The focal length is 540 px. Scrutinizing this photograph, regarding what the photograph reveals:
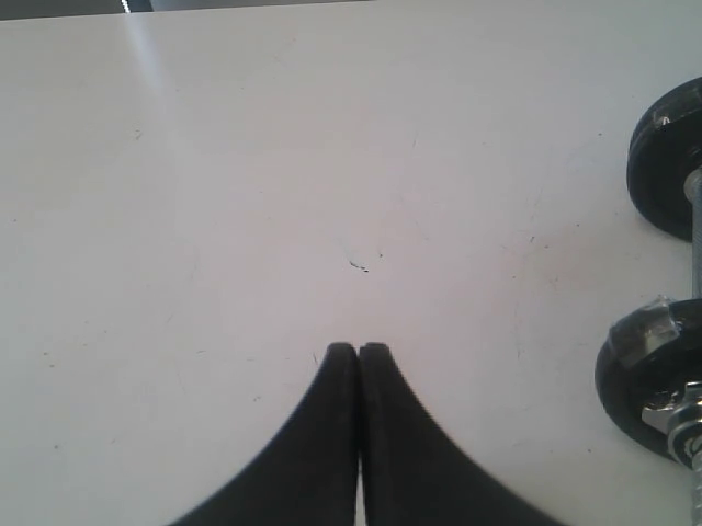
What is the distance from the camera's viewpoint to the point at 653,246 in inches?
12.65

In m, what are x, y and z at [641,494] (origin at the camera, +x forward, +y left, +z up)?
(0.216, -0.116, -0.102)

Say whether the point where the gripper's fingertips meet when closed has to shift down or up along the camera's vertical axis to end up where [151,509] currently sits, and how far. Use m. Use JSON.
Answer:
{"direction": "down", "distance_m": 0.079}

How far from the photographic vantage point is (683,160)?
0.294 m

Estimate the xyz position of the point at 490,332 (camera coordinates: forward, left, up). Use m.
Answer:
(0.279, -0.073, -0.049)

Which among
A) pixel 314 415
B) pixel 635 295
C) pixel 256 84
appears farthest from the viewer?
pixel 256 84

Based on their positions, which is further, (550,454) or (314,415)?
(550,454)

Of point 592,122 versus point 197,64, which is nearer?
point 592,122

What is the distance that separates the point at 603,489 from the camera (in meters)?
0.218

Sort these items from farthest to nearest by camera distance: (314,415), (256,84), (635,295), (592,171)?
(256,84) → (592,171) → (635,295) → (314,415)

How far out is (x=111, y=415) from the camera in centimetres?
25.7

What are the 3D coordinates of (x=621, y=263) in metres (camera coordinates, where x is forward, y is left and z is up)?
(0.312, -0.156, -0.014)

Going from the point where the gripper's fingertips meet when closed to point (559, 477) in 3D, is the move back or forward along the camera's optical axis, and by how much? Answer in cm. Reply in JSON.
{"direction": "forward", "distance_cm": 10.3}

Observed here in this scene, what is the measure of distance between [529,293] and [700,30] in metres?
0.436

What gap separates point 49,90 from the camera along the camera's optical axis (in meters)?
0.544

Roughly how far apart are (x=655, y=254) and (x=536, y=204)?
75 millimetres

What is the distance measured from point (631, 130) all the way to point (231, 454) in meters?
0.366

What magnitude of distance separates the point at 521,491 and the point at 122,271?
0.252 metres

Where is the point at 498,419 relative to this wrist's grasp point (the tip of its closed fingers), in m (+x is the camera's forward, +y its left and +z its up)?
(0.123, -0.065, -0.049)

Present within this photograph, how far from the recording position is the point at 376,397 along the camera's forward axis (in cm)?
9.1

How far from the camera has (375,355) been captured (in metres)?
0.109

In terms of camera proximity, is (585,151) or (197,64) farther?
(197,64)

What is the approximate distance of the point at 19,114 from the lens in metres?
0.508

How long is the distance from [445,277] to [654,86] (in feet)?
0.991

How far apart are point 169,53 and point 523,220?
44.4 cm

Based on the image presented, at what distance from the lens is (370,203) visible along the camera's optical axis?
1.211 ft

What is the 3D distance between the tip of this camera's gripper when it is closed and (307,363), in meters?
0.157
